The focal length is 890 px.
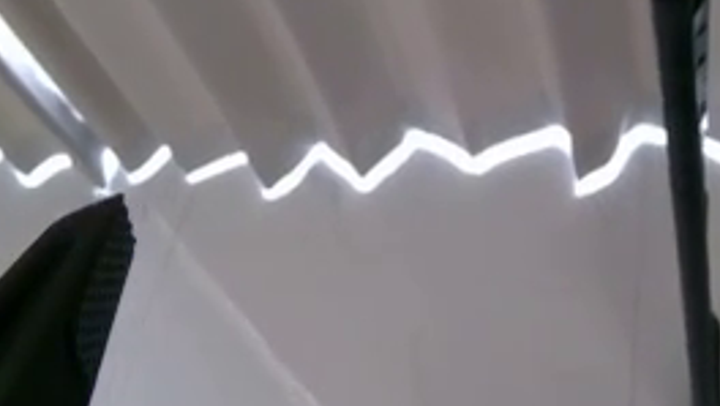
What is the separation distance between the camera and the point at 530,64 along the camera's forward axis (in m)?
1.248

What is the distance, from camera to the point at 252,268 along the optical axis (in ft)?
4.570

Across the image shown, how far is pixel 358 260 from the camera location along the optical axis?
1339 millimetres

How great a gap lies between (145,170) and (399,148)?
47.4 cm

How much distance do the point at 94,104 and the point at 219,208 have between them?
0.890 ft

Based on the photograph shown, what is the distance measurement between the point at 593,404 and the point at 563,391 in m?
0.042

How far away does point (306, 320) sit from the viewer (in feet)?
4.274

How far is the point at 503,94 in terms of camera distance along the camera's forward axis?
1.306 m

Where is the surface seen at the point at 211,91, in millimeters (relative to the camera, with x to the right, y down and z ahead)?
(-232, -173, 1400)

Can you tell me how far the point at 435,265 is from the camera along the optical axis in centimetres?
129.1

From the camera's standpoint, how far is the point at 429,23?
1.219 m

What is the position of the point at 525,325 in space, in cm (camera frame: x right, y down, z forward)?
(22.4, 16.9, 119.4)

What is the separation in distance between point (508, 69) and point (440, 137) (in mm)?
178

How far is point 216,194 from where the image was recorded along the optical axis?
1.510 metres

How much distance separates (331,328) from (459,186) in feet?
0.967

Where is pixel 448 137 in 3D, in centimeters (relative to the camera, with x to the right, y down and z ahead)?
(13.7, -10.0, 138.2)

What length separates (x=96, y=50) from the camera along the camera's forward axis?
1.385 metres

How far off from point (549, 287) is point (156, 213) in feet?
2.271
